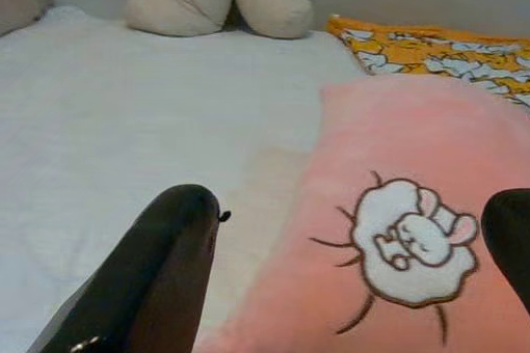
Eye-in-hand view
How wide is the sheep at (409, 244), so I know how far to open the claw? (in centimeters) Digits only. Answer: 6.9
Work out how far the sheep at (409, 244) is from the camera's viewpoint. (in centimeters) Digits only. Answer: 22.9
